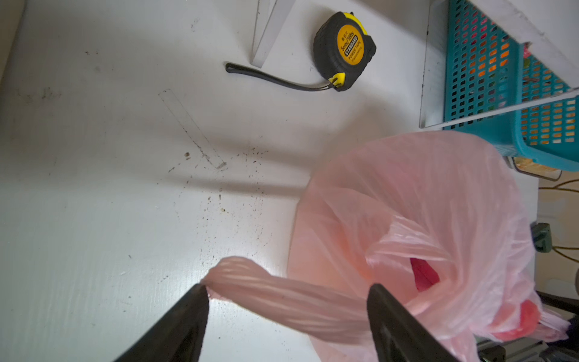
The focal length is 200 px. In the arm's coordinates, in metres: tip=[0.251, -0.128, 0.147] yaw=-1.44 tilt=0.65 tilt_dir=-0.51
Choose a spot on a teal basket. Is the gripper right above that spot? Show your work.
Teal basket: pixel (491, 80)
Going straight down, the gripper lands at: (234, 237)
Gap right in the image ≈ 0.332 m
Gap up in the image ≈ 0.186 m
Image right, in the arm's axes = (cos(yaw), sin(yaw)) = (cos(-1.44), sin(-1.44)) = (0.130, -0.991)
Image up, in the arm's axes = (-sin(yaw), cos(yaw)) = (0.991, 0.130)
Move = gap right × image right + gap up × image up = 0.332 × (0.130, -0.991) + 0.186 × (0.991, 0.130) = (0.227, -0.305) m
New position = tip + move = (0.251, -0.128) + (0.227, -0.305) = (0.478, -0.433) m
Distance to move = √(0.227² + (-0.305)²) = 0.380 m
Lined up (within 0.02 m)? 0.380 ≥ 0.02, so no
